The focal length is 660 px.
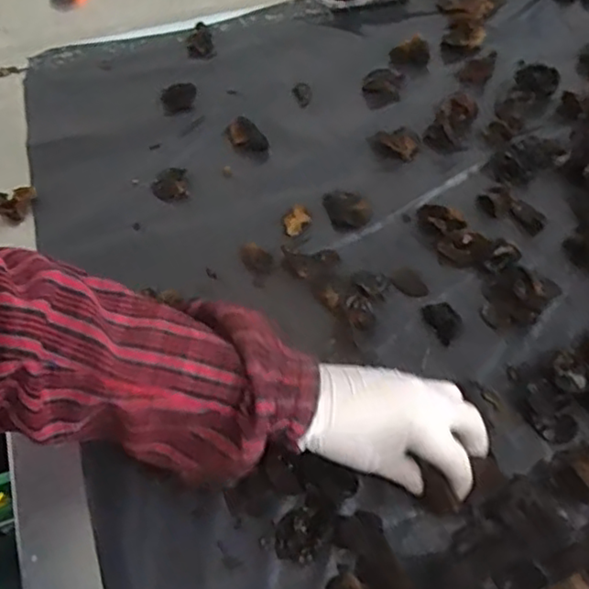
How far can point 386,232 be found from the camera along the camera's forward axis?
0.571 metres

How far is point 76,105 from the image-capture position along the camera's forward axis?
0.620 metres

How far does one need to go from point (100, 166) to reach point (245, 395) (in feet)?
0.968

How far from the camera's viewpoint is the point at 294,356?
1.361ft

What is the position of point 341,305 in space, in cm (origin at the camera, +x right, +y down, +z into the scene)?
(3.6, 0.8, 52.4)

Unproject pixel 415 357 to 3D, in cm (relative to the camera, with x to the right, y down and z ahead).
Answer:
(9.2, 4.8, 51.2)

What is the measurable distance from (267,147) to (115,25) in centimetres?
27.6

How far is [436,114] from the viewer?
25.08 inches

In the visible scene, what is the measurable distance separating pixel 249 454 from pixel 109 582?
143mm

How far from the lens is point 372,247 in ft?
1.835

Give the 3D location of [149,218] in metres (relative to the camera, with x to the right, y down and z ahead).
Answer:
(-0.128, -0.067, 0.570)

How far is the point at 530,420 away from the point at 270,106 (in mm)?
363

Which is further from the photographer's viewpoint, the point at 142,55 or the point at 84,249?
the point at 142,55

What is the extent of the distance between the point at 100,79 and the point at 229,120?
144mm

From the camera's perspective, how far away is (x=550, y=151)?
0.617 m

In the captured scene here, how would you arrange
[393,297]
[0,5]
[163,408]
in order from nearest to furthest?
[163,408] → [393,297] → [0,5]

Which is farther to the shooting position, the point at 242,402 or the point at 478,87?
the point at 478,87

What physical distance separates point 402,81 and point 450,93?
0.159ft

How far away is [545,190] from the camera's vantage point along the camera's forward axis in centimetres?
60.7

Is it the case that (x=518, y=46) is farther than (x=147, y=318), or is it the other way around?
(x=518, y=46)

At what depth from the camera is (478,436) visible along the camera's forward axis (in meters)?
0.436

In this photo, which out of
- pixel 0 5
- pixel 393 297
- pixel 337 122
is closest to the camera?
pixel 393 297

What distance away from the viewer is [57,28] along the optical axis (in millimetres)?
677
